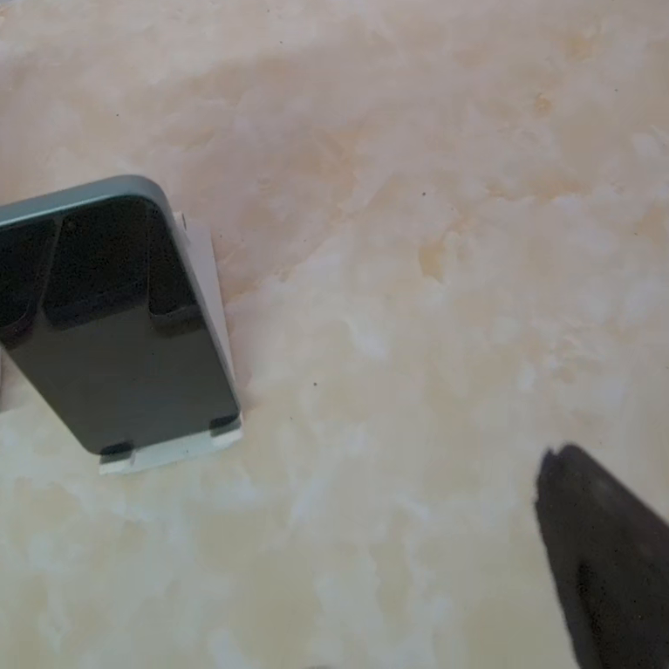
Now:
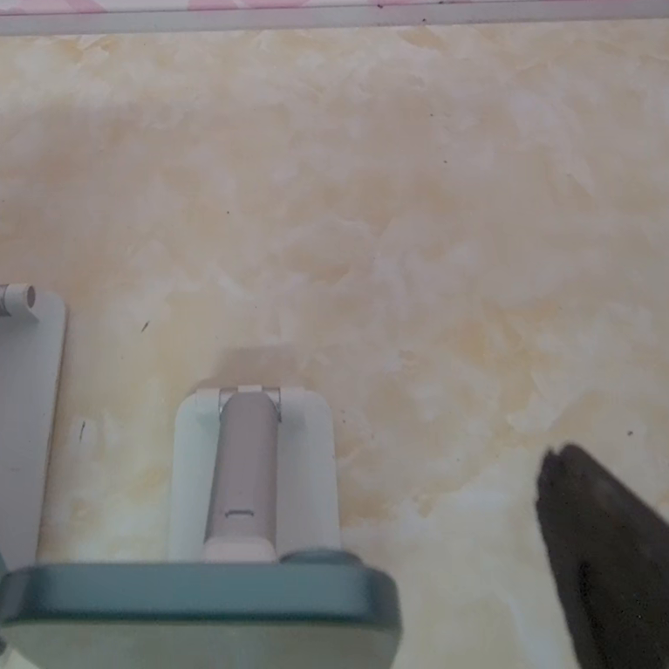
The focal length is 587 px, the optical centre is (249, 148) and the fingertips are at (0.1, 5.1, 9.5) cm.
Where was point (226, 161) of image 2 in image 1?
[111, 78]
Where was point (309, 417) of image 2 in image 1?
[193, 237]
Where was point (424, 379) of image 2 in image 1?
[276, 194]
